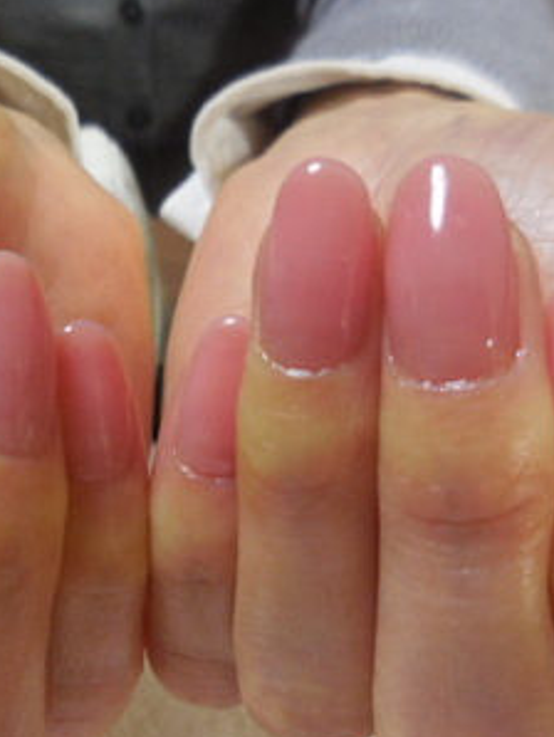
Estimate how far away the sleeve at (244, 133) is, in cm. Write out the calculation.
Edges: (160, 214), (494, 79)
Actual size ≈ 8.6 cm
Size in the image = √((494 - 160)² + (214 - 79)²) = 360 px
Focal length ≈ 890 px
Distance from the camera = focal length × actual size / size in the image = 890 × 8.6 / 360 = 21.3 cm
